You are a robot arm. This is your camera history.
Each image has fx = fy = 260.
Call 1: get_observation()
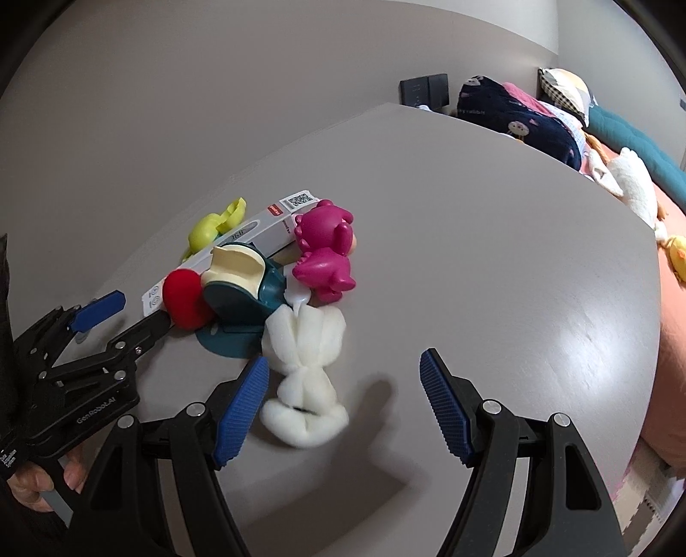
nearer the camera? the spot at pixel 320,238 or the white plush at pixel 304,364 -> The white plush at pixel 304,364.
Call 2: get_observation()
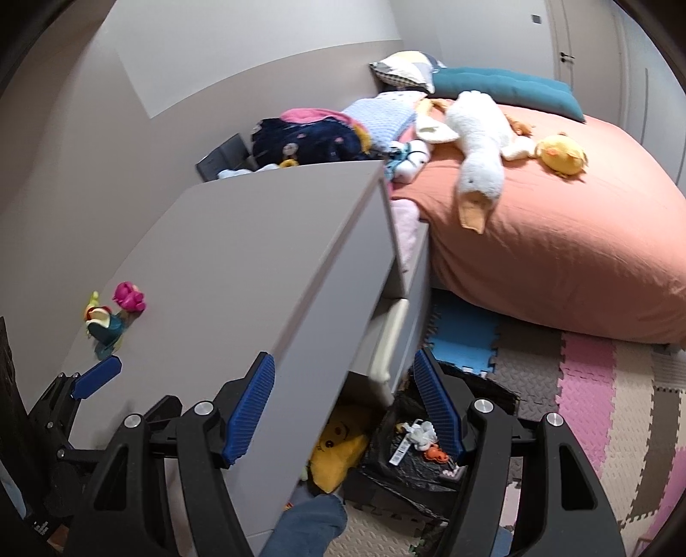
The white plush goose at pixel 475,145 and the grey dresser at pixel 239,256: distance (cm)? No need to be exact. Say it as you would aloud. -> Seventy-nine centimetres.
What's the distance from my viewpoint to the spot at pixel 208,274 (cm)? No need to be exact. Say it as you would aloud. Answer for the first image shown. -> Fourteen centimetres.
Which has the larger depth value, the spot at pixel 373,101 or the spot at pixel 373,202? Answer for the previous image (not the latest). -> The spot at pixel 373,101.
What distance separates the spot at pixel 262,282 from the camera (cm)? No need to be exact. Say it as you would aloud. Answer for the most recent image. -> Twenty-five centimetres.
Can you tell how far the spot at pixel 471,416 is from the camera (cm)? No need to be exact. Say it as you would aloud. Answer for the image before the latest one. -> Seven centimetres.
